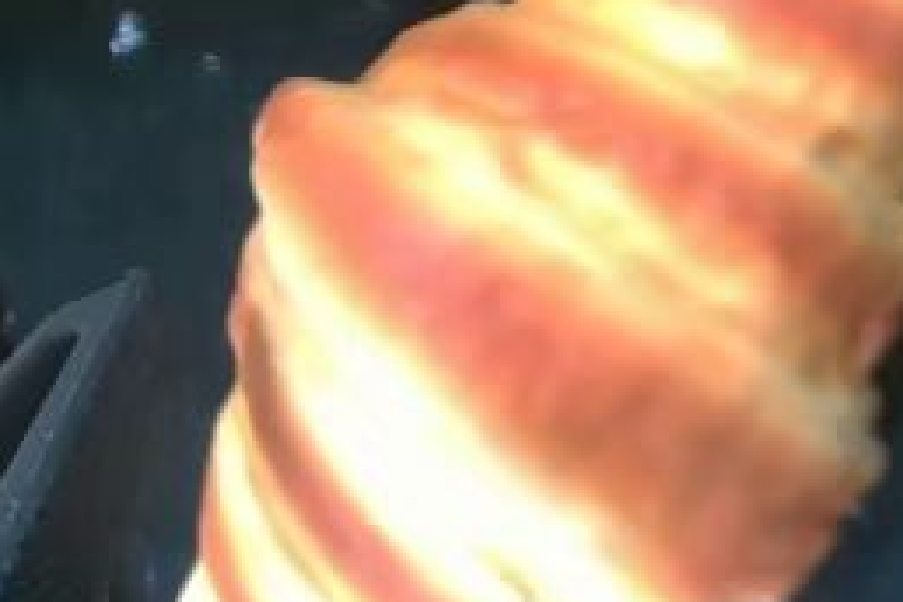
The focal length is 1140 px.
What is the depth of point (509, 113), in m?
0.116
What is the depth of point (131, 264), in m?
0.178
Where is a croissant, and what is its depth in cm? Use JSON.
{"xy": [572, 299], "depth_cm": 11.2}
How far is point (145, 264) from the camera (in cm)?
17.7
